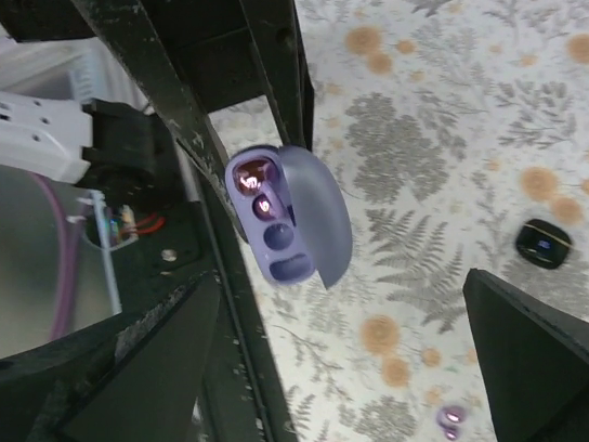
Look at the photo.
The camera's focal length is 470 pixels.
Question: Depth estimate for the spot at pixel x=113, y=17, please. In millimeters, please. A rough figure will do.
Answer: Approx. 175 mm

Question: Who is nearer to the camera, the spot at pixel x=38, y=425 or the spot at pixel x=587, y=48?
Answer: The spot at pixel x=38, y=425

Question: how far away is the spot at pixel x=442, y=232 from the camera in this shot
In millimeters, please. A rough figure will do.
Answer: Approx. 497 mm

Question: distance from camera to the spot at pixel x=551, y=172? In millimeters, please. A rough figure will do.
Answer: Approx. 486 mm

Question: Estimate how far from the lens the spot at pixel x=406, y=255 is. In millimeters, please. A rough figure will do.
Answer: Approx. 500 mm

